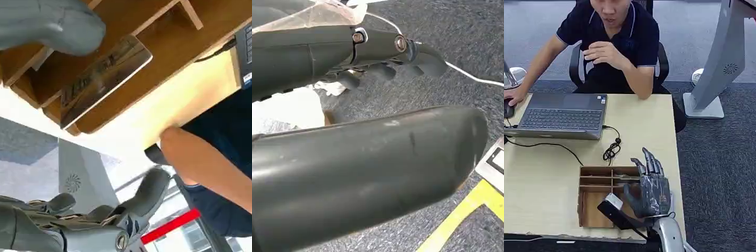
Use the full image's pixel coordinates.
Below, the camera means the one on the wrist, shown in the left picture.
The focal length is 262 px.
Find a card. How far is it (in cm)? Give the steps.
Pixel: (105, 77)
Endpoints: (60, 114), (142, 44)
Span in pixels = sqrt((142 - 60)**2 + (114 - 44)**2) = 108 px
Physical span ~ 5.4 cm
Distance from the camera = focal length * physical span / span in pixels = 262 * 5.4 / 108 = 13.1 cm
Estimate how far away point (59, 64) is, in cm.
16.2
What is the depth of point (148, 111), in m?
0.477
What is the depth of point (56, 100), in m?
0.169
